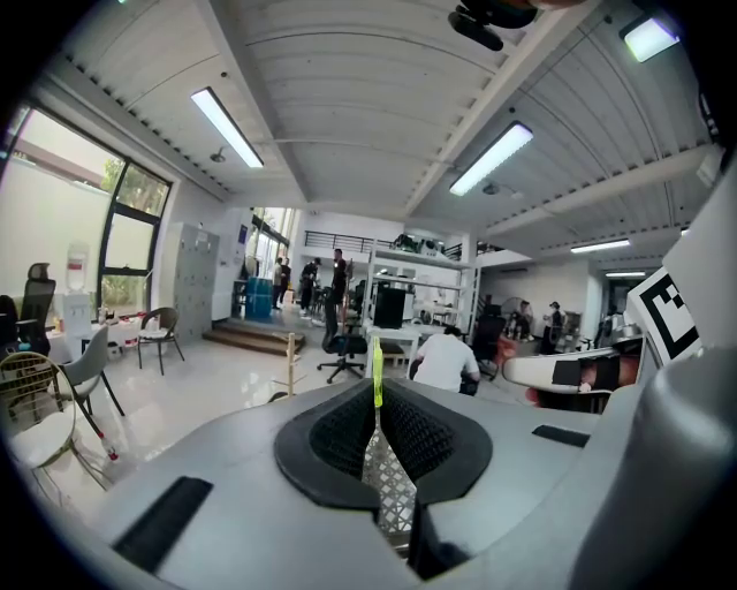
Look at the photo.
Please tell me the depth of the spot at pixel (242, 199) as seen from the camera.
282.4 cm
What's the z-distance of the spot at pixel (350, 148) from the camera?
174.2 cm
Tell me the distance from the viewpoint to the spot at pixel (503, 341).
258.9 cm
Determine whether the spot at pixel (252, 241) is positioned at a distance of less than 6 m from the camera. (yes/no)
yes
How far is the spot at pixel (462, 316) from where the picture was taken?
328.0 cm
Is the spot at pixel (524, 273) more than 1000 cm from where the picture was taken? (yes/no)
no
